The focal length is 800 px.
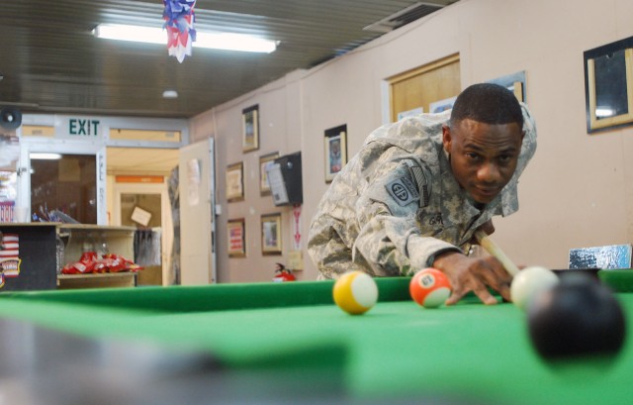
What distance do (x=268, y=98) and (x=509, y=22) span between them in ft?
13.5

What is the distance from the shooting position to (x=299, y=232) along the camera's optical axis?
28.4ft

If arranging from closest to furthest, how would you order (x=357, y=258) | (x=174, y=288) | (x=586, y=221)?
1. (x=174, y=288)
2. (x=357, y=258)
3. (x=586, y=221)

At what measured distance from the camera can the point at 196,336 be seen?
1.05 metres

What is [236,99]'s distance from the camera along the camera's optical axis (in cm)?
1016

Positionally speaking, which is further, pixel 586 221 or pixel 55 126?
pixel 55 126

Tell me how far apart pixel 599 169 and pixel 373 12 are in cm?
256

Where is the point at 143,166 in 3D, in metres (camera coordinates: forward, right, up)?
(14.77, -3.20, 0.66)

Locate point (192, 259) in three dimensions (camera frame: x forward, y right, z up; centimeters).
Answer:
(1094, -170, -79)

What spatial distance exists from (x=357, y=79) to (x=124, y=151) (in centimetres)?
643

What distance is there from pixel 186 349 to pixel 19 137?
10077 millimetres

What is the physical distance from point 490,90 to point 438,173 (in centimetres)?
40

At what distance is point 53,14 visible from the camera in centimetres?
655

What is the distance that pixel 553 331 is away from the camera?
665 millimetres

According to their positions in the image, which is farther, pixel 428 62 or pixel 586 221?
pixel 428 62

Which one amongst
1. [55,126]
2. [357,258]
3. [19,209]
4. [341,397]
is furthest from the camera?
[55,126]

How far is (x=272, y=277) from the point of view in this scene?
9.23m

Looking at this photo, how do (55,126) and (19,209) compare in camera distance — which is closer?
(19,209)

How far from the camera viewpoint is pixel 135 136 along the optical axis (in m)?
11.4

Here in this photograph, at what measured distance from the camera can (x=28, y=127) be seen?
1038 centimetres

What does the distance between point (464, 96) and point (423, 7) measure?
3.90 m

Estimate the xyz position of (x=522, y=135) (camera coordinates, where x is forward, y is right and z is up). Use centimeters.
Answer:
(285, 74, 24)

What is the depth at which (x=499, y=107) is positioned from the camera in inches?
108
